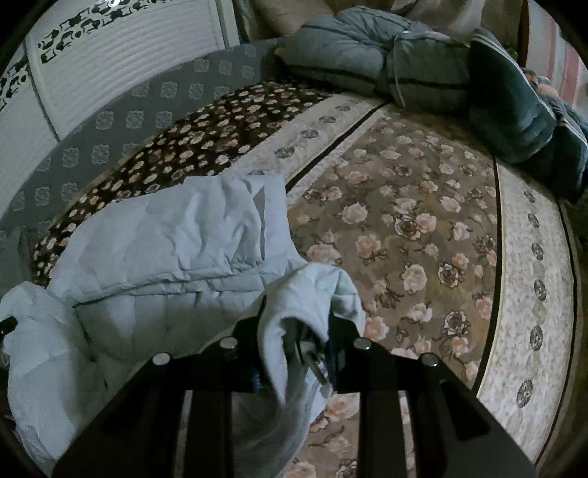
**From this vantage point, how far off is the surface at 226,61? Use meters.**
about 0.740 m

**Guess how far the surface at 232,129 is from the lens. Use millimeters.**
about 613 mm

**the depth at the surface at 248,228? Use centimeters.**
about 25.3 cm

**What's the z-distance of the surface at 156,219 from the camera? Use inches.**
about 10.2 in

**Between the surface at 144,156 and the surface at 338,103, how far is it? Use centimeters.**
about 67.4 cm

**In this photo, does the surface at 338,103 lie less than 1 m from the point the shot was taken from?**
yes

